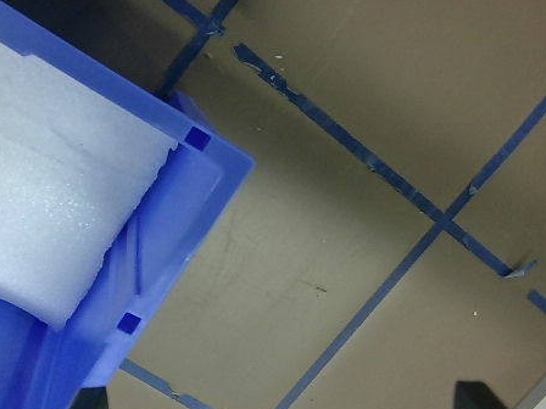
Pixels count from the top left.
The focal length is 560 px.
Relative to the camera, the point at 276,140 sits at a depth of 40.8 centimetres.
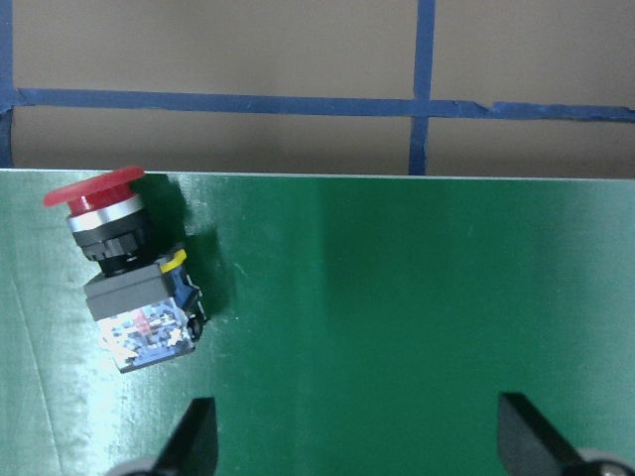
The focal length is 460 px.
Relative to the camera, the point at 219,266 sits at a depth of 20.6 centimetres.
